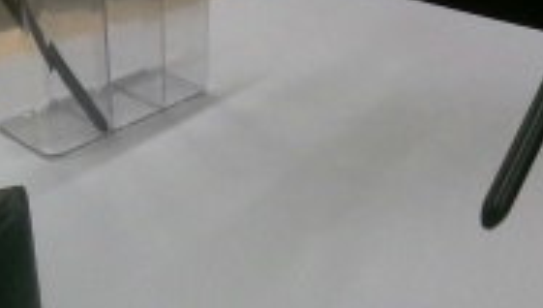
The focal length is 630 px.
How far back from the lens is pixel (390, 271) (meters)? ~0.28 metres
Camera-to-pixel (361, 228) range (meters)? ~0.30 metres
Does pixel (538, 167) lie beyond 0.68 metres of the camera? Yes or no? no
